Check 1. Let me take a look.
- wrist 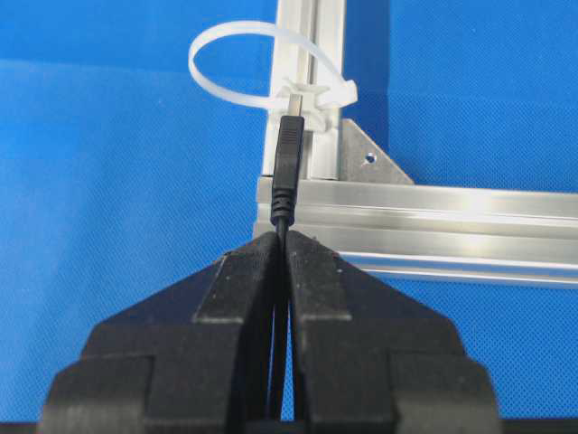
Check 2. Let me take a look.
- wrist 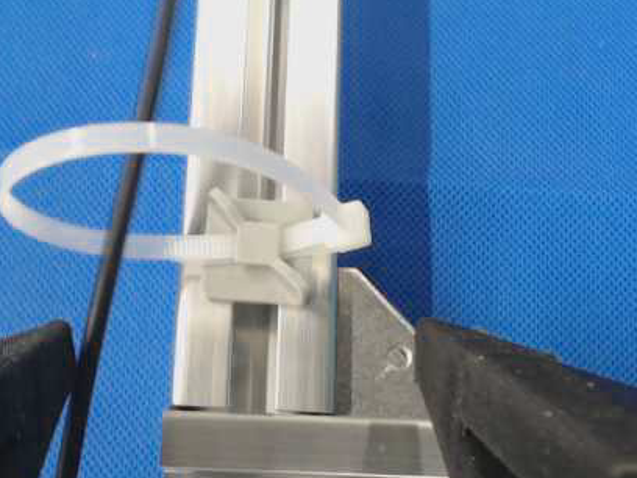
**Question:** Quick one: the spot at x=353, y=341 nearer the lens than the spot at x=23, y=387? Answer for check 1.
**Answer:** Yes

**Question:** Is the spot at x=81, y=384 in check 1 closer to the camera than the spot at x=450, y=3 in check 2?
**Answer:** Yes

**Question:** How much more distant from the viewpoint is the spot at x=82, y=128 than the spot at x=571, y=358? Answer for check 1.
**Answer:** Approximately 4 centimeters

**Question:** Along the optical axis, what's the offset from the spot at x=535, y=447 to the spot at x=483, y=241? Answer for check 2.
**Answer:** Approximately 12 centimeters

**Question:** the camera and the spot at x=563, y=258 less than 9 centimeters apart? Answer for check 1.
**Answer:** No

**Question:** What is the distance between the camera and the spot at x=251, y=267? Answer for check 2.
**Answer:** Approximately 18 centimeters

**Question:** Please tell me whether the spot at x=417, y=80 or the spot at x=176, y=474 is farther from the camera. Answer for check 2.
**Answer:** The spot at x=417, y=80

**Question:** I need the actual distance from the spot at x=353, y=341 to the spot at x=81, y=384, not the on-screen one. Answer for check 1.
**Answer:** Approximately 3 centimeters

